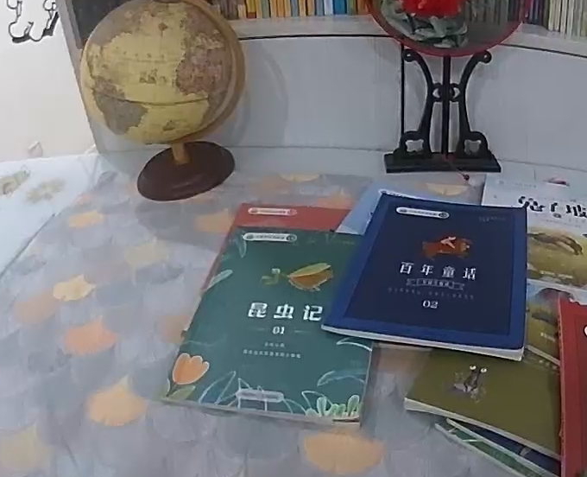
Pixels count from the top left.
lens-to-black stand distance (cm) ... 67.9
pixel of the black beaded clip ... Can't see any black beaded clip.
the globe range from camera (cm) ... 55.7
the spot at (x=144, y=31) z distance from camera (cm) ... 54.5
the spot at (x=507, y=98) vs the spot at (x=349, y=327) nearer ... spot at (x=349, y=327)
